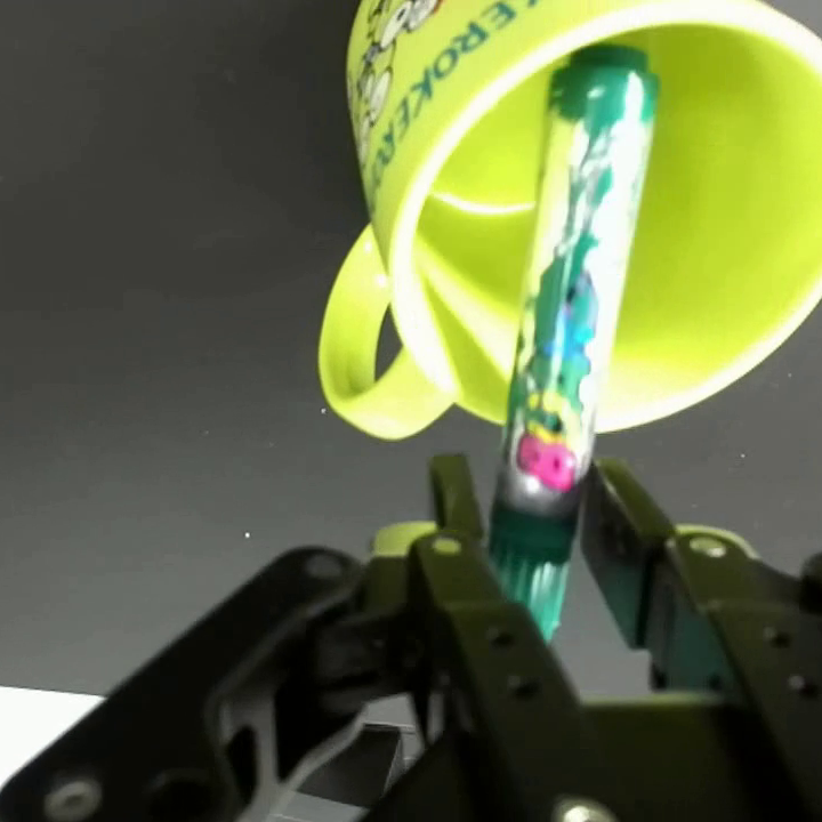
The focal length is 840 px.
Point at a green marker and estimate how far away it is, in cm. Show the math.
Position in the image: (580, 263)
Edges: (520, 334), (611, 346)
Size in the image = √((611 - 520)² + (346 - 334)²) = 92 px
True size ≈ 1.7 cm
Depth = focal length × true size / size in the image = 840 × 1.7 / 92 = 15.5 cm
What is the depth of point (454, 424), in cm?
30.6
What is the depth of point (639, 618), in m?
0.143
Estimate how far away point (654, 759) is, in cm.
8.7
